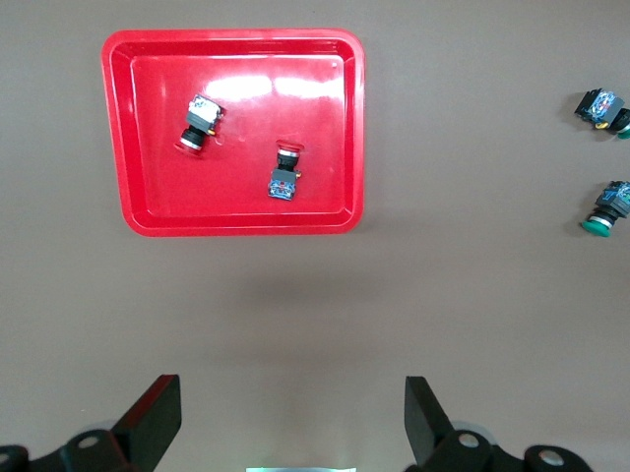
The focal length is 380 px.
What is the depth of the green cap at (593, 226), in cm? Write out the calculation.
Physical span ≈ 3.8 cm
Edge pixels: (584, 222), (609, 234)
Apparent span = √((609 - 584)² + (234 - 222)²) = 28 px
Distance from the camera = focal length · physical span / apparent span = 380 · 3.8 / 28 = 51.6 cm
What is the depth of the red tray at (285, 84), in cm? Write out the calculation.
Physical span ≈ 33.3 cm
Edge pixels: (111, 133), (363, 131)
Apparent span = √((363 - 111)² + (133 - 131)²) = 252 px
Distance from the camera = focal length · physical span / apparent span = 380 · 33.3 / 252 = 50.2 cm
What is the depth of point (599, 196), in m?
0.560
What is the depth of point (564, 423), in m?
0.660
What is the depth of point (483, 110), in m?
0.527
